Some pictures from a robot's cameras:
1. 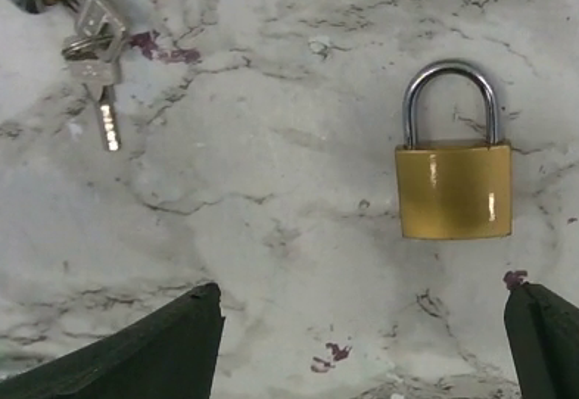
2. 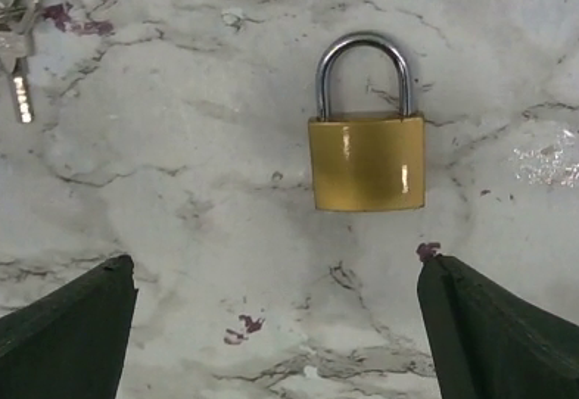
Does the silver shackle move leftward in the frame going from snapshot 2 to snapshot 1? no
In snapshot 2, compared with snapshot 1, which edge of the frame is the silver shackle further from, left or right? right
